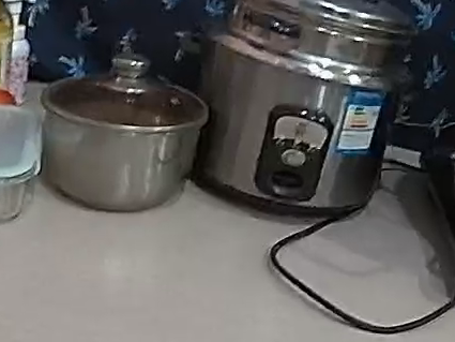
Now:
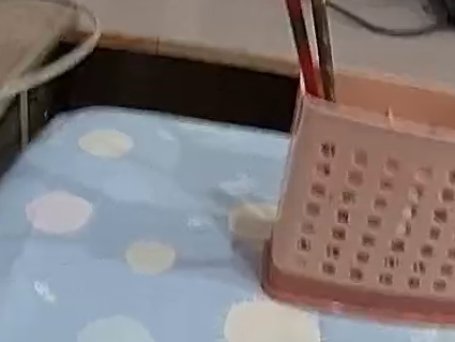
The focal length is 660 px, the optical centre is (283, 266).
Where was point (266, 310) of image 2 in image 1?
out of view
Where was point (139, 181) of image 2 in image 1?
out of view
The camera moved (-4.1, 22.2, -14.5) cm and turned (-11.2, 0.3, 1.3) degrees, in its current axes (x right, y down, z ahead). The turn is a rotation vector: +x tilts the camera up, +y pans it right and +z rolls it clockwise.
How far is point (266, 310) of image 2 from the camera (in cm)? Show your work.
Same point in image 1: out of view, so can't triangulate
Depth ~ 43.0 cm
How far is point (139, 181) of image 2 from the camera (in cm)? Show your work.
Same point in image 1: out of view, so can't triangulate
Depth ~ 50.6 cm
